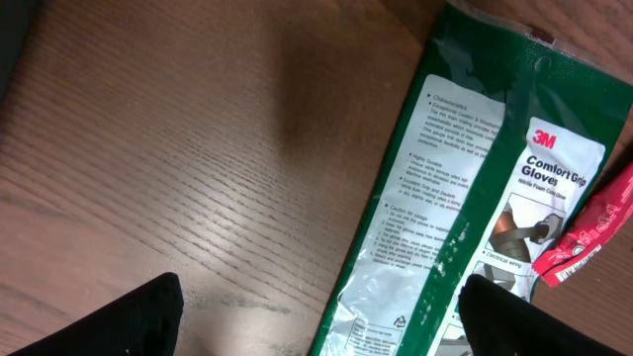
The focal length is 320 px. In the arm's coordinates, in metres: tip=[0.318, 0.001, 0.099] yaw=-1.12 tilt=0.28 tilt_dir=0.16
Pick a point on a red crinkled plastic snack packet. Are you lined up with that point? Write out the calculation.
Red crinkled plastic snack packet: at (605, 214)
Where the gripper would land: (303, 199)
Offset right in the picture ≈ 0.191 m
Offset up in the picture ≈ -0.008 m
Picture right, in the arm's axes = (cos(yaw), sin(yaw)) = (cos(-1.12), sin(-1.12)) = (0.436, -0.900)
Picture up, in the arm's axes = (-sin(yaw), cos(yaw)) = (0.900, 0.436)
Move = offset right × picture right + offset up × picture up = 0.191 × (0.436, -0.900) + (-0.008) × (0.900, 0.436) = (0.076, -0.175) m
Goal = tip + move = (0.318, 0.001) + (0.076, -0.175) = (0.394, -0.174) m
Distance to move = √(0.076² + (-0.175)²) = 0.191 m
Lined up (within 0.02 m)? 0.191 ≥ 0.02, so no
